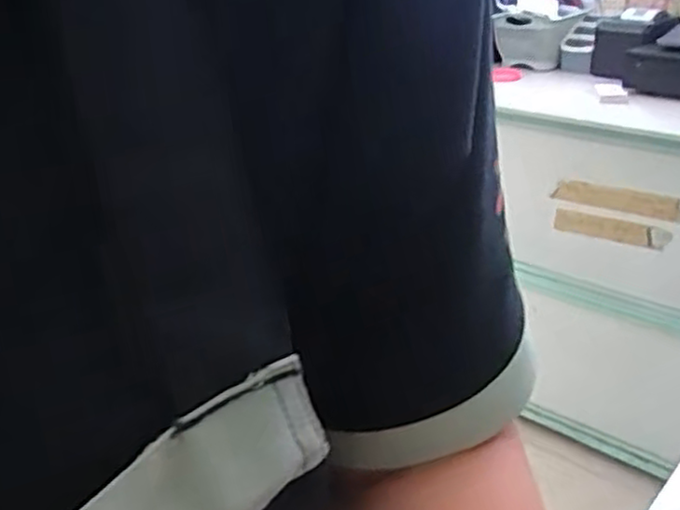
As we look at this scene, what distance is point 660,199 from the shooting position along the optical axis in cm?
130.3

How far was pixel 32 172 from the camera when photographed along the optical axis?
12.6 centimetres

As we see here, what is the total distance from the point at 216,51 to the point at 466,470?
6.44 inches

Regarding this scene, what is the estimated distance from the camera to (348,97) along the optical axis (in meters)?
0.169

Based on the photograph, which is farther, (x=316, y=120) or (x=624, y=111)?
(x=624, y=111)

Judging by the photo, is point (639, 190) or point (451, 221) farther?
point (639, 190)

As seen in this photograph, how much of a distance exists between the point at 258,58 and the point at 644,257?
145.8 centimetres

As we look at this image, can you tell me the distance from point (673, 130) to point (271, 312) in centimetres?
133.1

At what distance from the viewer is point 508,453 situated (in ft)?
0.833

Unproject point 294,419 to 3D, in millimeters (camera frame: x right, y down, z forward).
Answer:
(-10, 37, 164)

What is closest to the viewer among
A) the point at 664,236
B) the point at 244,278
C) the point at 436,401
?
the point at 244,278

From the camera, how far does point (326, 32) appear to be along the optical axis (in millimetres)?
165

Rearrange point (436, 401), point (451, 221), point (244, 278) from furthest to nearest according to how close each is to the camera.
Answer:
point (436, 401) > point (451, 221) > point (244, 278)

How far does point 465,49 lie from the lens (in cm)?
18.9

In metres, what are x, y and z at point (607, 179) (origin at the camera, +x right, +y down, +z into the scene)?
(0.546, -0.153, 1.445)

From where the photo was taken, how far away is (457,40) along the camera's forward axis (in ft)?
0.614

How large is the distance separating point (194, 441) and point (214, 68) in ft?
0.243

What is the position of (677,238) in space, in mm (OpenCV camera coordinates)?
(637, -30, 1327)

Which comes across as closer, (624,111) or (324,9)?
(324,9)

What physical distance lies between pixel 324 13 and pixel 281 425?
0.092 m

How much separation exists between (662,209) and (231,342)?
1307 millimetres

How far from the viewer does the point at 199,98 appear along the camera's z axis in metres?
0.146

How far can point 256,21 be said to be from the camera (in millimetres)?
155
